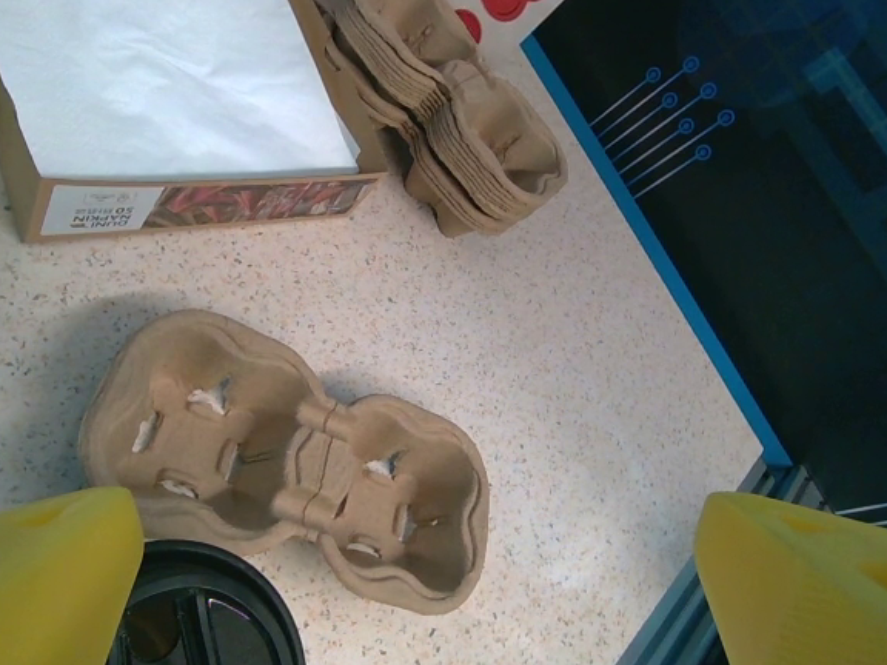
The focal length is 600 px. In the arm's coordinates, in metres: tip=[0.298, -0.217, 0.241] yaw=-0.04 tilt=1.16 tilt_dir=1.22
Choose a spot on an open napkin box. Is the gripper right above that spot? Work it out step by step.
Open napkin box: at (148, 57)
Where the gripper would land: (196, 595)
Offset right in the picture ~ -0.064 m
Offset up in the picture ~ 0.299 m
Picture right, in the arm's axes = (cos(yaw), sin(yaw)) = (cos(-0.04), sin(-0.04)) = (0.999, -0.040)
Picture up, in the arm's axes = (-sin(yaw), cos(yaw)) = (0.040, 0.999)
Move = offset right * picture right + offset up * picture up = -0.064 * (0.999, -0.040) + 0.299 * (0.040, 0.999) = (-0.052, 0.301) m
Target = tip + move = (0.298, -0.217) + (-0.052, 0.301) = (0.246, 0.084) m
Distance to move = sqrt((-0.052)**2 + 0.301**2) = 0.305 m
Lined up (within 0.02 m)? 0.305 >= 0.02, so no
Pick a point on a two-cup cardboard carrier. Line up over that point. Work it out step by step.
Two-cup cardboard carrier: at (302, 457)
Where the gripper would land: (196, 595)
Offset right in the picture ~ 0.063 m
Offset up in the picture ~ 0.075 m
Picture right, in the arm's axes = (cos(yaw), sin(yaw)) = (cos(-0.04), sin(-0.04)) = (0.999, -0.040)
Picture up, in the arm's axes = (-sin(yaw), cos(yaw)) = (0.040, 0.999)
Move = offset right * picture right + offset up * picture up = 0.063 * (0.999, -0.040) + 0.075 * (0.040, 0.999) = (0.066, 0.072) m
Target = tip + move = (0.298, -0.217) + (0.066, 0.072) = (0.364, -0.145) m
Distance to move = sqrt(0.066**2 + 0.072**2) = 0.098 m
Lined up to begin with (within 0.02 m)? 0.098 >= 0.02, so no
